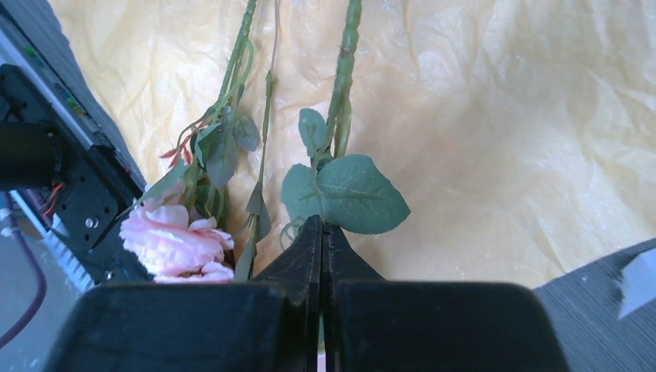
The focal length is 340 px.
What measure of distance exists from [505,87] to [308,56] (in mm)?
131

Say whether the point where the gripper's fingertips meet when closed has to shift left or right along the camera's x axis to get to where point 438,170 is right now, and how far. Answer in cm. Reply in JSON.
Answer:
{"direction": "right", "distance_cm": 7.4}

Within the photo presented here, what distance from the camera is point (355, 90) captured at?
0.754 feet

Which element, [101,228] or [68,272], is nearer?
[101,228]

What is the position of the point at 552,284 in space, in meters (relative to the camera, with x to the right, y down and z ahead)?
(0.140, 0.061, 0.208)

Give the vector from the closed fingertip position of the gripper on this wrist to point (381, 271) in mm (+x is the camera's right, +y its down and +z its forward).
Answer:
(40, 44, 90)

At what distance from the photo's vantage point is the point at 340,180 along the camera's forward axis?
134 millimetres

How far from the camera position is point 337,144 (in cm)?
16.2

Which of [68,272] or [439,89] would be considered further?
[68,272]

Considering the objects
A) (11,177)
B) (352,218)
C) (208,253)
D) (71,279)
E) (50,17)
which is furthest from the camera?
(71,279)

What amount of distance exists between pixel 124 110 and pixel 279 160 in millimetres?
158

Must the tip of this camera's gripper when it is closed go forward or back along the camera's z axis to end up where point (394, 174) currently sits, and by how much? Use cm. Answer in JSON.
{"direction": "forward", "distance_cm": 7.9}

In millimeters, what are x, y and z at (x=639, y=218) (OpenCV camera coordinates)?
(166, 17, 177)

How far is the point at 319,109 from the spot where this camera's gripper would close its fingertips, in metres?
0.116

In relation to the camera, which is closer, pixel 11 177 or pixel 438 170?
pixel 438 170

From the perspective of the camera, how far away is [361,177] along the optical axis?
13.1 cm

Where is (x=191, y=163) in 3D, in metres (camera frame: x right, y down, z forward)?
(-0.096, -0.016, 0.232)

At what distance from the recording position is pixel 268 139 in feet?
0.837

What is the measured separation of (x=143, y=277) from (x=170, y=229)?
4.96 inches

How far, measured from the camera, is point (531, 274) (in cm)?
20.4

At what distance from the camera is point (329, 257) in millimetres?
95

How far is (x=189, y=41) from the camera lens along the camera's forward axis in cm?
26.1

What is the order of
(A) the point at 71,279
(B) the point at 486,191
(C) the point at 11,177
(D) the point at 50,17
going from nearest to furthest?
(B) the point at 486,191 → (C) the point at 11,177 → (D) the point at 50,17 → (A) the point at 71,279

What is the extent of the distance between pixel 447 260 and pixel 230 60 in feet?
0.694

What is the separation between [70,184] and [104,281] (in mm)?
99

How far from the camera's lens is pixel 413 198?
0.226 metres

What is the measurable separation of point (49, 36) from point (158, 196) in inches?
8.94
